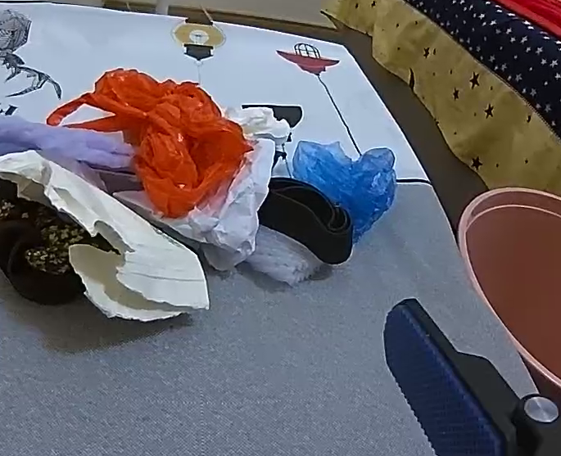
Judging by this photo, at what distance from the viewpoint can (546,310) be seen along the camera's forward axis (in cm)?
49.1

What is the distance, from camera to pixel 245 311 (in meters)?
0.276

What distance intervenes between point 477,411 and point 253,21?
5.615ft

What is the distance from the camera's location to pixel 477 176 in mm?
698

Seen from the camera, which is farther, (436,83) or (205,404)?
(436,83)

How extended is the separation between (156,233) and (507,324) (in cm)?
43.6

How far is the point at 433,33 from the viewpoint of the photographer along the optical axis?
0.824 meters

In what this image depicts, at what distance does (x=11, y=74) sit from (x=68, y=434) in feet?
1.236

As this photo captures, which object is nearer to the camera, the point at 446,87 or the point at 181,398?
the point at 181,398

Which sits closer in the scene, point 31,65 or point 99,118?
point 99,118

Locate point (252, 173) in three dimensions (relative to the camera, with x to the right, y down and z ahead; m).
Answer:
(-0.016, -0.032, 0.298)

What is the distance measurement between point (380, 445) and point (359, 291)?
104 mm

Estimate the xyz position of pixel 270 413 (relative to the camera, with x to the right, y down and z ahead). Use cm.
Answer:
(-0.2, 8.8, 22.9)

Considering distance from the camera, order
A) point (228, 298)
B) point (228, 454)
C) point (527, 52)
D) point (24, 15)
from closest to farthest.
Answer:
point (228, 454) < point (228, 298) < point (24, 15) < point (527, 52)

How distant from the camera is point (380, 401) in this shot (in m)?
0.245

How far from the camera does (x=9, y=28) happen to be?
1.651 ft

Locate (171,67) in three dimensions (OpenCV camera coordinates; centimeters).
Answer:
(-11.4, -17.1, 51.0)

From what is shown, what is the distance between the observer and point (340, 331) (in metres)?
0.277

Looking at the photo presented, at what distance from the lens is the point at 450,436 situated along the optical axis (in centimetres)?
8.6

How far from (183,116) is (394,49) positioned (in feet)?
2.466

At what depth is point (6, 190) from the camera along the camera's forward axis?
256mm

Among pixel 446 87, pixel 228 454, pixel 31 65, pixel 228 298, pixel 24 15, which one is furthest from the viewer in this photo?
pixel 446 87

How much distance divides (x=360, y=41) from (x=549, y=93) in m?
0.674
